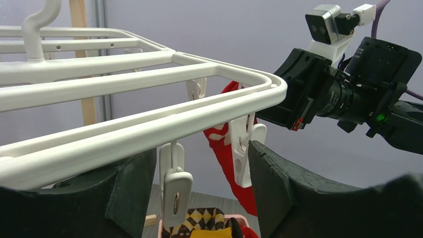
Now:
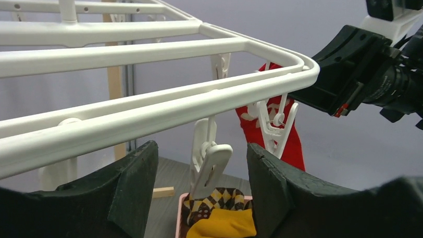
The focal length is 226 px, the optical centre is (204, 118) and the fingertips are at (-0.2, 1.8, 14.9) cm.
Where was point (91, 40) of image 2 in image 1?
[60, 75]
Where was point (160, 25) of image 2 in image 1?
[134, 57]
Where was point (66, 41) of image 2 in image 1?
[33, 78]
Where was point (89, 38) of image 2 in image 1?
[57, 74]
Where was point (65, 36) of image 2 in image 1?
[31, 73]
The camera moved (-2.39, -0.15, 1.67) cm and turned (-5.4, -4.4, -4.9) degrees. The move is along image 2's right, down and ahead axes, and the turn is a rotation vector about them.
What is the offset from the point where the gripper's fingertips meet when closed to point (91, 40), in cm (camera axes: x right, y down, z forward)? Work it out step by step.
Match in image 1: (60, 75)
Lens distortion: too large to triangulate
Depth ~ 20.8 cm
Right of the camera = (x - centre x) * depth / focal length = (91 - 204) * 20.8 / 226 = -10.4 cm
Down from the camera = (y - centre y) * depth / focal length = (40 - 118) * 20.8 / 226 = -7.2 cm
From the fingertips = (right, down, depth) - fingertips = (-10.4, -7.2, 20.8) - (-0.2, 1.8, 14.9) = (-10.2, -9.0, 5.9) cm
Would the fingertips close on that exact spot? no
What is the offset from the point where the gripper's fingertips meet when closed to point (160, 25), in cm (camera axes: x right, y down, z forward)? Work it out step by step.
Match in image 1: (134, 57)
Lens distortion: small
Corrected for the turn = (134, 57) rotated by (5.4, 4.4, 4.9) degrees = (157, 30)
Parallax in y = 30 - 25 = 5 px, too small to triangulate
Depth ~ 25.0 cm
Right of the camera = (x - centre x) * depth / focal length = (160 - 204) * 25.0 / 226 = -4.9 cm
Down from the camera = (y - centre y) * depth / focal length = (25 - 118) * 25.0 / 226 = -10.3 cm
From the fingertips = (right, down, depth) - fingertips = (-4.9, -10.3, 25.0) - (-0.2, 1.8, 14.9) = (-4.7, -12.1, 10.1) cm
Would the fingertips close on that exact spot? no
